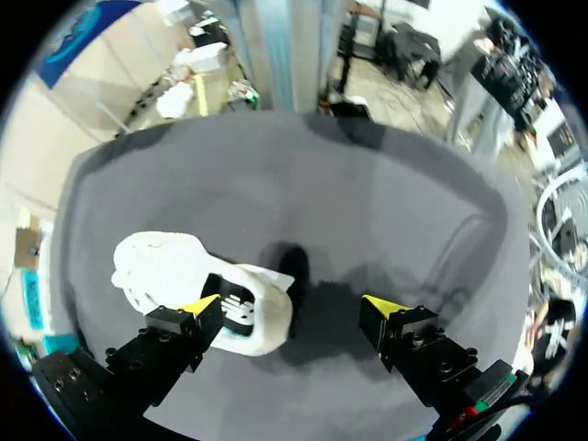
The spot at pixel (x=301, y=306) is at a depth of 23.8 cm.
The spot at pixel (x=302, y=236) is at a depth of 25.9 cm.
The spot at pixel (x=132, y=220) is at a depth of 27.9 cm.
The spot at pixel (x=412, y=282) is at a depth of 23.6 cm.
The spot at pixel (x=351, y=381) is at a depth of 20.4 cm.
The spot at pixel (x=372, y=231) is at a depth of 25.7 cm.
The spot at pixel (x=377, y=208) has a depth from the camera of 26.4 cm.
